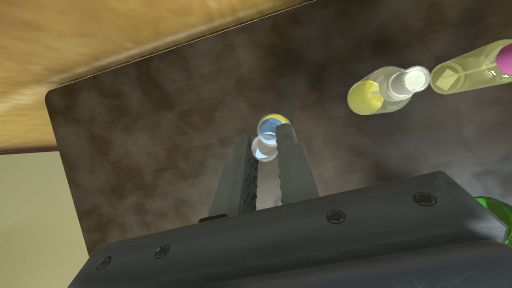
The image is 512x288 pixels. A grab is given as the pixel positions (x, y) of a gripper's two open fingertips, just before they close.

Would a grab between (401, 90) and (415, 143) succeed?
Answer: No

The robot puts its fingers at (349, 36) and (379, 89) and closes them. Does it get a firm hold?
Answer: No

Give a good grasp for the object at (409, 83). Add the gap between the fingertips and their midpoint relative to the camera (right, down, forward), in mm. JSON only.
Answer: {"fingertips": [[384, 61], [402, 114]], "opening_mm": 44, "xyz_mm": [108, -44, 180]}

